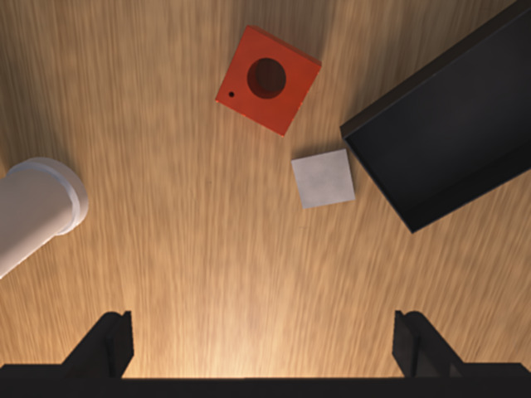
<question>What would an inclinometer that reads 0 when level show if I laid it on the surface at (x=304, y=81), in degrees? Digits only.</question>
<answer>0</answer>
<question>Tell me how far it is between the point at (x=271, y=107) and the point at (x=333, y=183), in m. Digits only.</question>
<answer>0.108</answer>
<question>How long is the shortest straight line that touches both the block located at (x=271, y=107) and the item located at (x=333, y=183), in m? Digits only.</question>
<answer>0.034</answer>
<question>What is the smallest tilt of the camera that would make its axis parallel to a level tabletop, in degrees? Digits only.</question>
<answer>65</answer>
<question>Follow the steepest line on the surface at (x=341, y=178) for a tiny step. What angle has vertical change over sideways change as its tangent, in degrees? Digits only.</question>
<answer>0</answer>
